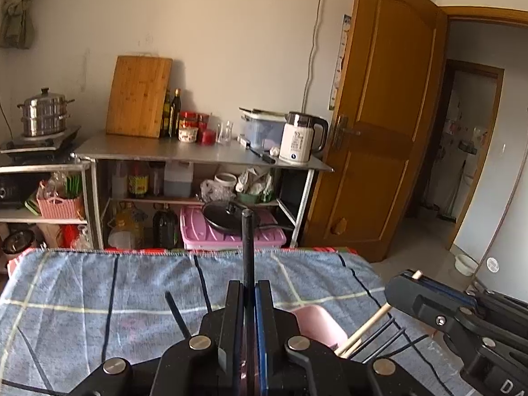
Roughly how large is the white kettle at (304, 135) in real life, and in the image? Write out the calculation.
True size ≈ 23.6 cm
Endpoints: (299, 164), (308, 114)
Apparent size = sqrt((308 - 299)^2 + (164 - 114)^2) = 51 px
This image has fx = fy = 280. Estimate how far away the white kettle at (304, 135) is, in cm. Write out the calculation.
Depth = focal length * true size / apparent size = 280 * 23.6 / 51 = 129.6 cm
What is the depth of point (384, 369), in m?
0.064
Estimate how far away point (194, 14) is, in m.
1.179
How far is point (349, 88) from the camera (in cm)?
124.8
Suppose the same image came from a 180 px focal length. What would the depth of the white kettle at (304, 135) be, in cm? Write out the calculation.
Depth = focal length * true size / apparent size = 180 * 23.6 / 51 = 83.3 cm
